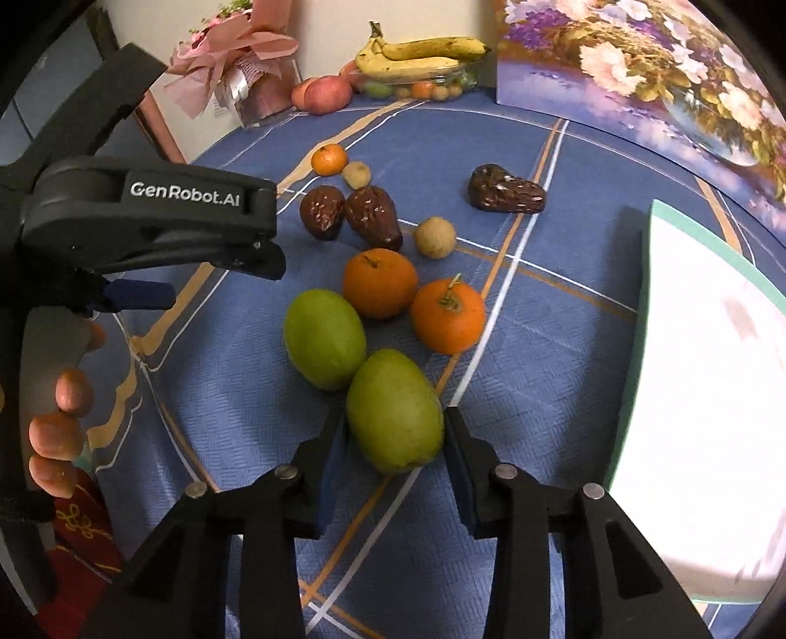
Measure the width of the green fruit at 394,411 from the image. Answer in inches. 1.4 inches.
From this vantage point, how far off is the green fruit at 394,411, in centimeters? 10.5 centimeters.
